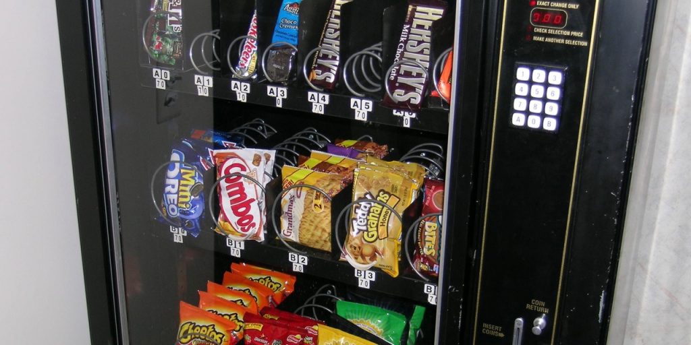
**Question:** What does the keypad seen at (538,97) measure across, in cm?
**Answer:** Maybe 6.0 centimeters.

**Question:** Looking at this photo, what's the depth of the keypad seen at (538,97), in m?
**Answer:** The depth is 1.282 meters.

